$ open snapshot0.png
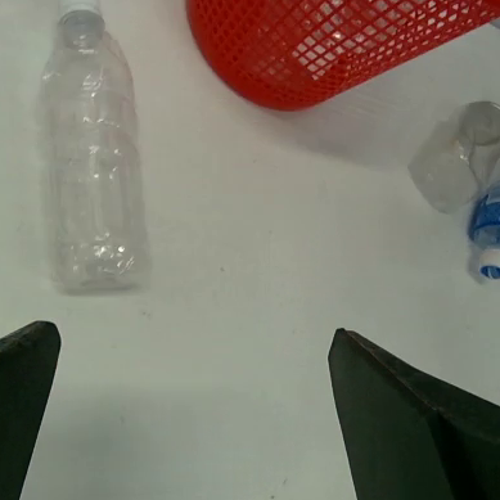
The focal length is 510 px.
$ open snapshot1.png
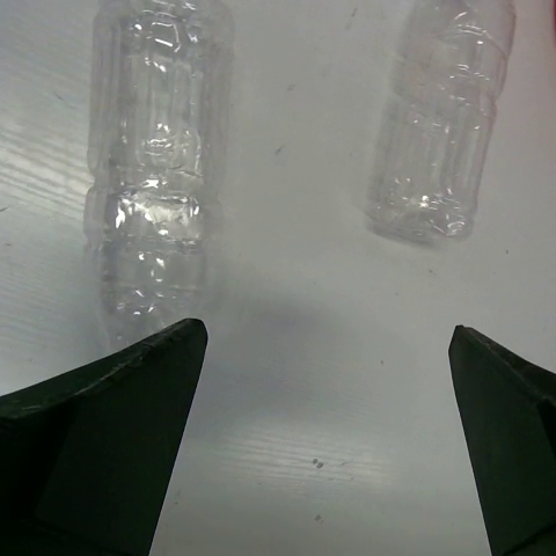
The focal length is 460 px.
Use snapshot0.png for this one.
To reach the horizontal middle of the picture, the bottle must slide right.
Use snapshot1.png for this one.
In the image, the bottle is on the right.
